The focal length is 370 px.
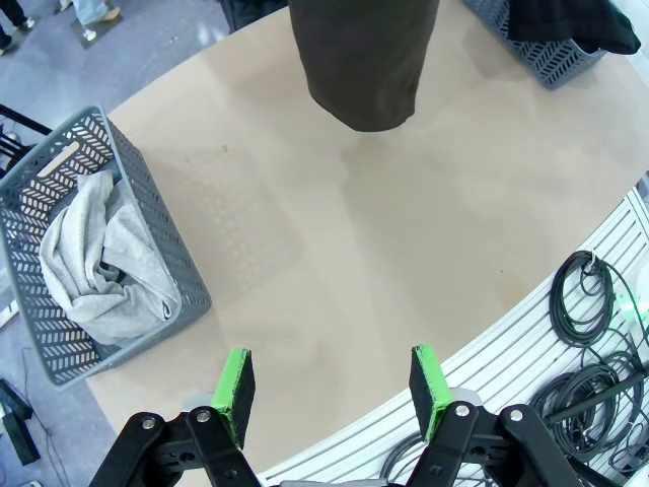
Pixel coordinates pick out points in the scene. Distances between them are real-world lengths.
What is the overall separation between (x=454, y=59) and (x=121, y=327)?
0.622 m

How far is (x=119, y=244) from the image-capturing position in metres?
0.399

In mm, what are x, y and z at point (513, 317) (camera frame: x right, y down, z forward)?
(341, 127, 590)

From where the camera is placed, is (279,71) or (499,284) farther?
(279,71)

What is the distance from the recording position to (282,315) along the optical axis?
463 mm

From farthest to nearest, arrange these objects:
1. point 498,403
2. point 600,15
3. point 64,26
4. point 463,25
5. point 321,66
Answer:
point 64,26 > point 498,403 > point 463,25 > point 600,15 > point 321,66

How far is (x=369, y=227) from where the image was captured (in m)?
0.475

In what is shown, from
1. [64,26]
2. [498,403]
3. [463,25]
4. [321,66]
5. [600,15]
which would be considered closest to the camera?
[321,66]

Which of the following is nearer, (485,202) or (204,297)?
(204,297)

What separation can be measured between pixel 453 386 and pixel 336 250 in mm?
331

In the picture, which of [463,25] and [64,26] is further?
[64,26]

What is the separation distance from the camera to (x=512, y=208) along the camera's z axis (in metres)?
0.475

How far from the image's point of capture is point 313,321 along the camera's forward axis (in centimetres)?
46.1

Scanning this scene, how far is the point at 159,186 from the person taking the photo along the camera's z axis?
0.492 metres

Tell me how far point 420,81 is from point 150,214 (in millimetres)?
423

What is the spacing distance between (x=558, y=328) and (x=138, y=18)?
2.271 m

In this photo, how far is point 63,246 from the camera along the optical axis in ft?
1.241

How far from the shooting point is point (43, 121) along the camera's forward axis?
4.933 feet

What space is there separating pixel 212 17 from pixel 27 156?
1575mm

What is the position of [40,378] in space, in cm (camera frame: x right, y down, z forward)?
(-139.0, 65.1, 132.2)

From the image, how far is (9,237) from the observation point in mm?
370

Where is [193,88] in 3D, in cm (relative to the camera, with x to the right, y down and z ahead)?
(-20.5, -24.6, 51.4)
